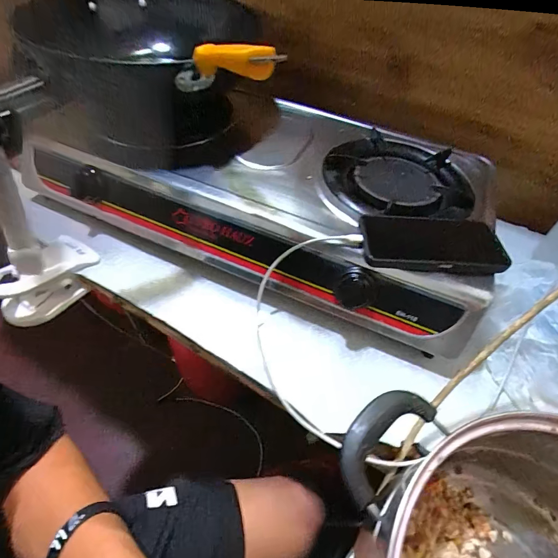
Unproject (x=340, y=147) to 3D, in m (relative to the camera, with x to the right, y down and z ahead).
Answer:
(0.098, -0.209, 0.513)

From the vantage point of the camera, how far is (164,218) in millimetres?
455

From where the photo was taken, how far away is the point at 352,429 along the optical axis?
23.1 centimetres

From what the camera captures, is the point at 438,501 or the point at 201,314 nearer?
the point at 438,501

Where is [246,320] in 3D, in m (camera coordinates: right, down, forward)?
(-0.046, 0.059, 0.460)

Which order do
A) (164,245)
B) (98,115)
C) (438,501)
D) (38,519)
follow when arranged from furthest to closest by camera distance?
(98,115)
(164,245)
(438,501)
(38,519)

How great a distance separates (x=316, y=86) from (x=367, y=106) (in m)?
0.253

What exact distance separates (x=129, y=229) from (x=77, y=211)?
97mm

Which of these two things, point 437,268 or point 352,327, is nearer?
point 437,268

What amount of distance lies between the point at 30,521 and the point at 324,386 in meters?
0.319

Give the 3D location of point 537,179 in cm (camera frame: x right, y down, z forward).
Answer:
(46.2, -17.8, 57.5)

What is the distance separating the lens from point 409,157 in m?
0.514

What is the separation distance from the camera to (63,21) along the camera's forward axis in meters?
0.376

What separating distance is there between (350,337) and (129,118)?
0.515 m

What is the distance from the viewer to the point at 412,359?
42.4 centimetres

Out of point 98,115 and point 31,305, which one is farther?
point 98,115

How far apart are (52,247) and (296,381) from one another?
399 mm

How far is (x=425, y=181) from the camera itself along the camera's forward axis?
0.521 m

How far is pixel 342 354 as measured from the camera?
431 mm

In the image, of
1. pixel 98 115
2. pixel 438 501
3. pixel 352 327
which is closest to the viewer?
pixel 438 501

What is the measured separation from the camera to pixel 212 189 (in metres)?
0.437

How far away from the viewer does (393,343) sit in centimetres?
41.4

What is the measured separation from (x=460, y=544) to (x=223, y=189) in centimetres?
46.3
